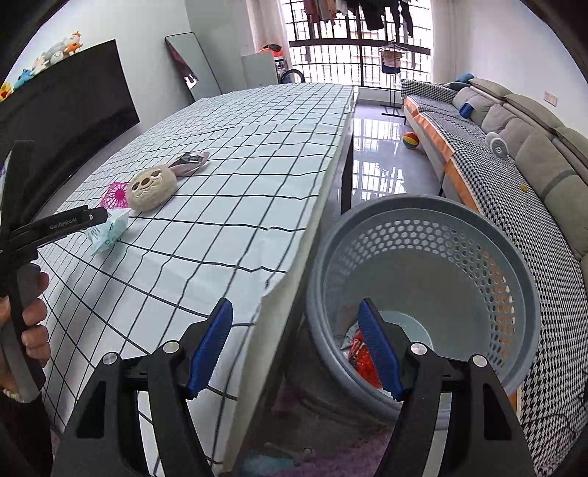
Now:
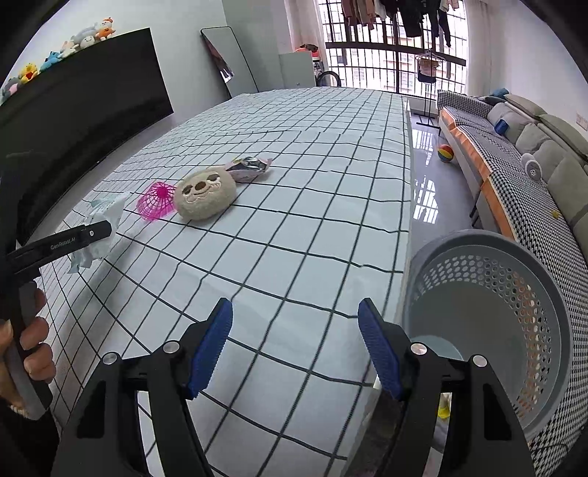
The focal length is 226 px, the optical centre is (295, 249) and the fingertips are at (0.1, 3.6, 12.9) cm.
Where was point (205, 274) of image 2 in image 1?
[145, 251]
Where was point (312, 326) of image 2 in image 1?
[219, 280]
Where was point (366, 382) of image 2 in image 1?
[254, 322]
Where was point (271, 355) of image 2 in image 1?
[186, 308]
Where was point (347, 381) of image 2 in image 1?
[238, 324]
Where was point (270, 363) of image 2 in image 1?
[187, 315]
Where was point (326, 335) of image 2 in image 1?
[229, 287]
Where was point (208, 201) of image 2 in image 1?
[151, 194]
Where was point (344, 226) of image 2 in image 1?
[260, 199]
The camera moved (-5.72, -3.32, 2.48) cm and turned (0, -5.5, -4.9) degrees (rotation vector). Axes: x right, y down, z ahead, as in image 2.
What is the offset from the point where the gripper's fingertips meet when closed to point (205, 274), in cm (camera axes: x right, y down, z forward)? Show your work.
Same point in image 1: (145, 251)
Lens distortion: too large to triangulate
Depth: about 19.7 cm
Right of the camera: about -8.3 cm
Down from the camera: about 2.3 cm
Offset = (right, down, depth) - fingertips = (-8.3, 2.3, 19.7) - (0.1, 3.6, 12.9) = (-8.4, -1.3, 6.8) cm
Between the fingers? no
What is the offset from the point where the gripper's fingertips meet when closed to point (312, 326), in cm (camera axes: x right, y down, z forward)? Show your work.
Same point in image 1: (219, 280)
Lens distortion: small
Without the rotation = (219, 280) rotated by (0, 5.5, 4.9) degrees = (240, 274)
Parallax in x = 240 - 312 = -72 px
Pixels from centre = 240 - 295 = -55 px
Depth = (focal length * move right - pixels from centre * move ahead) / parallax = (226 * (-5.72) - (-55) * 2.48) / (-72) = (-1292.72 - (-136.4)) / (-72) = -1156.32 / (-72) = 16.1 cm
Right of the camera: about 1.3 cm
Down from the camera: about 5.6 cm
Offset = (right, down, depth) - fingertips = (1.3, 5.6, 16.1) - (0.1, 3.6, 12.9) = (1.2, 2.0, 3.2) cm
Between the fingers? no
